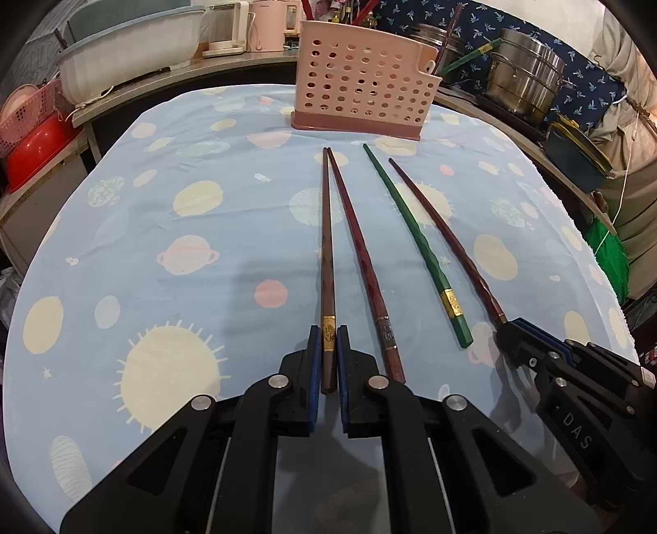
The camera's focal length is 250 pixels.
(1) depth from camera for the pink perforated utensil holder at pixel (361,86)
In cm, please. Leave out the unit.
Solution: 24.5
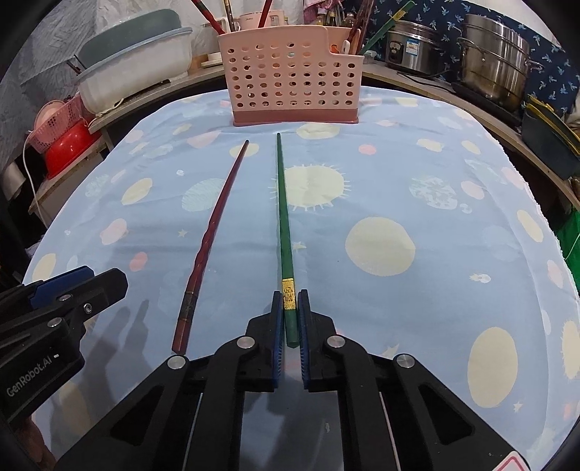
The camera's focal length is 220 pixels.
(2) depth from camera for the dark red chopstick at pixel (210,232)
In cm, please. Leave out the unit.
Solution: 16.5
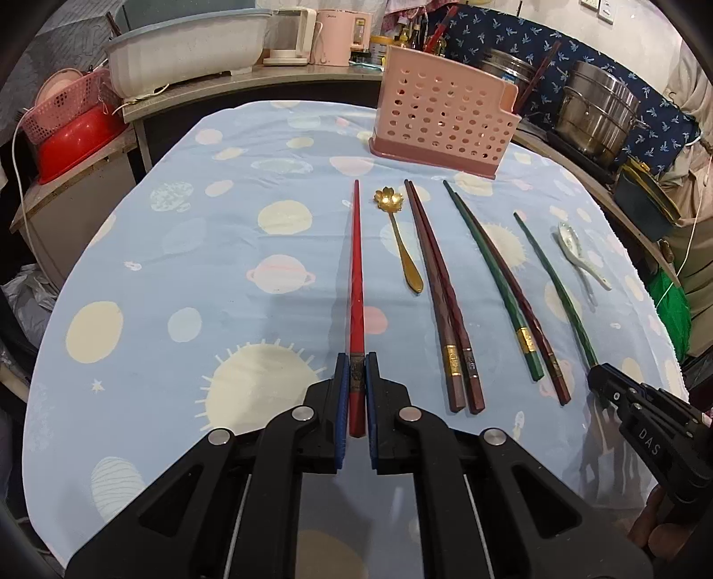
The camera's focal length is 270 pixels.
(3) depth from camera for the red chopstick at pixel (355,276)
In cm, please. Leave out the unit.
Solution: 16.8
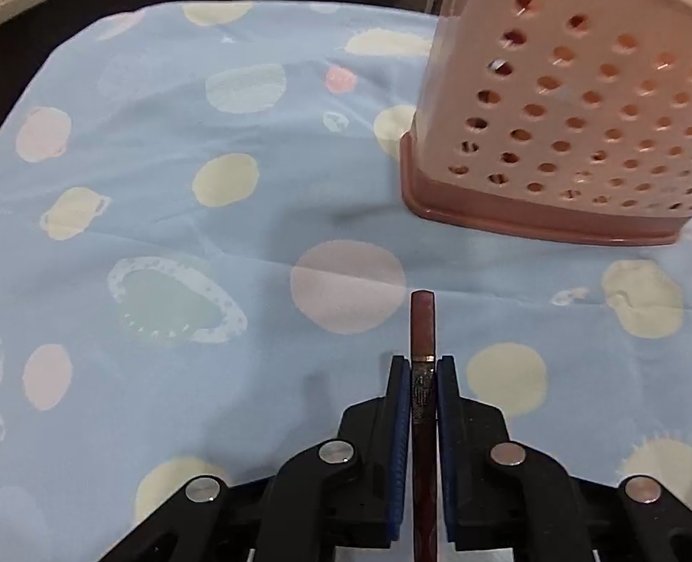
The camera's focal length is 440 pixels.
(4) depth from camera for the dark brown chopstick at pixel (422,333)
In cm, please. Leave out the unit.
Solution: 12.8
